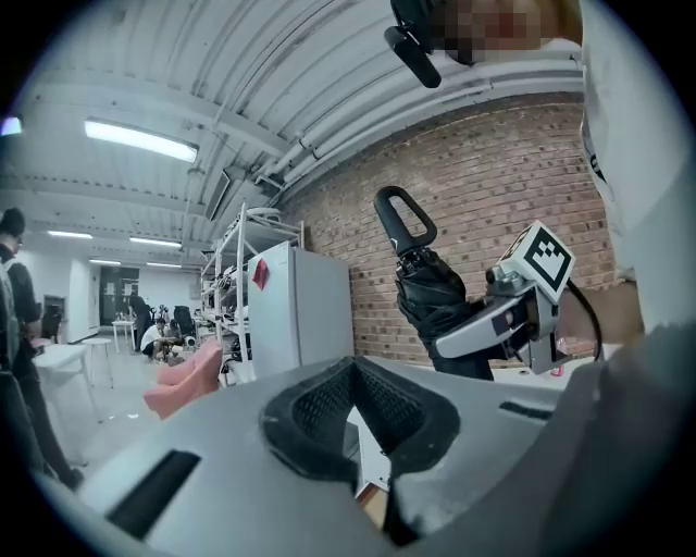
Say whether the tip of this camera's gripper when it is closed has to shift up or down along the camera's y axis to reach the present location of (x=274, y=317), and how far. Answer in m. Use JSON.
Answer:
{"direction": "down", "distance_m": 0.165}

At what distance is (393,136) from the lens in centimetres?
111.4

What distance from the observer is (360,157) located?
1.301 meters

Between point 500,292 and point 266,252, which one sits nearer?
point 500,292

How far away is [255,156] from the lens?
1.545 metres

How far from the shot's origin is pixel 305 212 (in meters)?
1.713

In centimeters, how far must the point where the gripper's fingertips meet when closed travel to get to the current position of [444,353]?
10.4

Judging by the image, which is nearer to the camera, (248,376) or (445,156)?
(445,156)

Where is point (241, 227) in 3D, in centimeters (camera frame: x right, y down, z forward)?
(-82.2, -37.7, 110.8)

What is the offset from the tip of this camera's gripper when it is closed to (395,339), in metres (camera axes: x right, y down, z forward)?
(0.308, 0.378, 0.946)

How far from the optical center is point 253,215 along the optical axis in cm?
121.2

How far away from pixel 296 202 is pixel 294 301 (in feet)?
4.905

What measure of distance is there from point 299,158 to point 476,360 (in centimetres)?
200.3

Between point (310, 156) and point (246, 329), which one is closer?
point (246, 329)

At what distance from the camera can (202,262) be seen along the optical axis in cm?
471.9

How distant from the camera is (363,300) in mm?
1221

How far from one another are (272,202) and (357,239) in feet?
4.702

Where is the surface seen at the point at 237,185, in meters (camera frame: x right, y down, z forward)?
(-1.373, -1.130, 1.649)

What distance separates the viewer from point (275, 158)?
1.430 metres

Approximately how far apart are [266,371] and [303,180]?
194.8 centimetres

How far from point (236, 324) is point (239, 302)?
25.7cm

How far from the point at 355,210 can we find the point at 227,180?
1.561m

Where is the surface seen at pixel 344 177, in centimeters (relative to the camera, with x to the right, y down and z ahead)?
(-4.3, -92.9, 140.4)

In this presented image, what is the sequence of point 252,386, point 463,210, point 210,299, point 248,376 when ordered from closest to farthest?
point 252,386, point 463,210, point 248,376, point 210,299

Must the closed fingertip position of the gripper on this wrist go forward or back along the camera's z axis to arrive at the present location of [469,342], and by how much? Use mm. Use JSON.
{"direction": "forward", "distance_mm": 21}

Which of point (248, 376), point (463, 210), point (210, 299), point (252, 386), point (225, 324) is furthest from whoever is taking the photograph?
point (210, 299)

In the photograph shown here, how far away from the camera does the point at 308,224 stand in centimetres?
166.0
